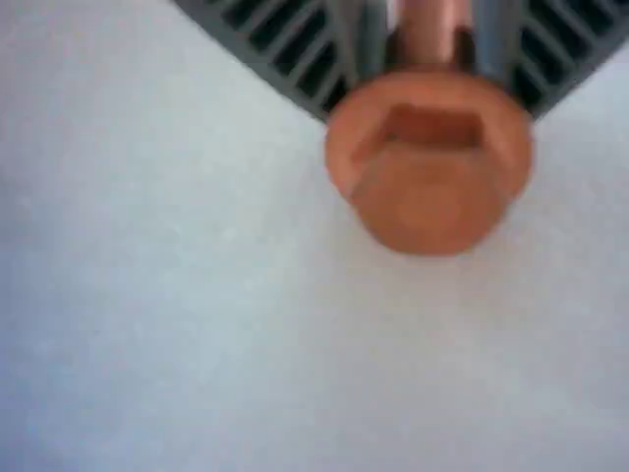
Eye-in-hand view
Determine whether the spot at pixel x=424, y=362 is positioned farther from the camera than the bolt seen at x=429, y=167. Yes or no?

yes

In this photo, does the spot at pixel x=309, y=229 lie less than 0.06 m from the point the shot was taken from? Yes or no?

no

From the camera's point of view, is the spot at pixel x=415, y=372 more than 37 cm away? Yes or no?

no

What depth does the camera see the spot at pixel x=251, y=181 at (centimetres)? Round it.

about 11 cm

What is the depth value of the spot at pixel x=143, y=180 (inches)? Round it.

about 4 in

